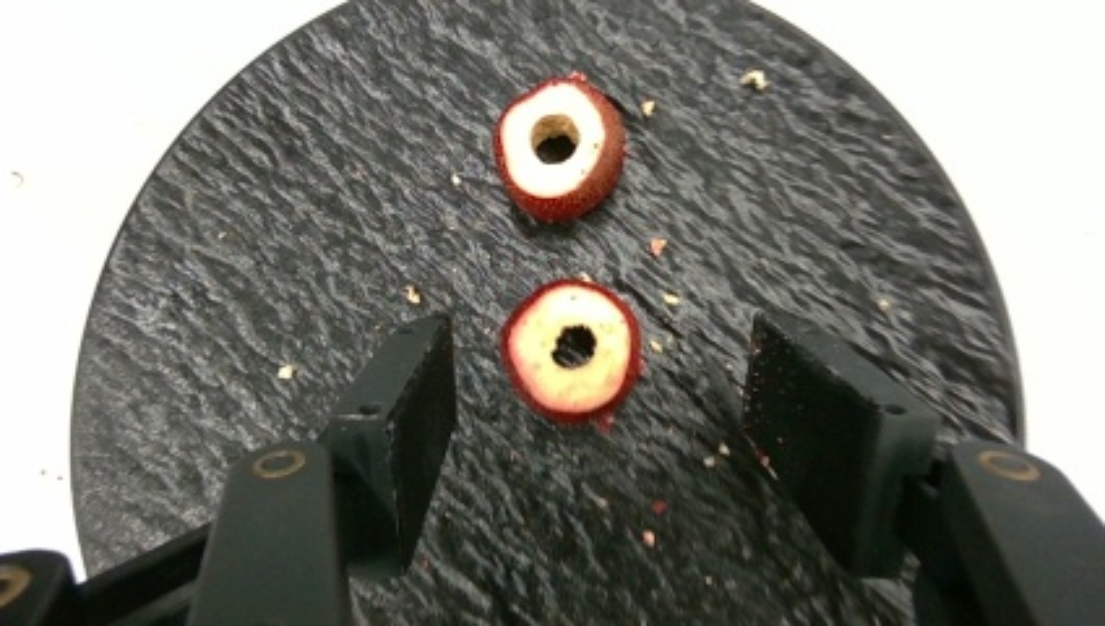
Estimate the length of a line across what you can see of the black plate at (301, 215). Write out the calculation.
True size ≈ 20.5 cm
Edge pixels: (92, 311), (1002, 311)
Size in pixels = 1002 - 92 = 910 px
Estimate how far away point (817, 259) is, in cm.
12.8
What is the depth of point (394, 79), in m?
0.14
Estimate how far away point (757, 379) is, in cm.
9.9
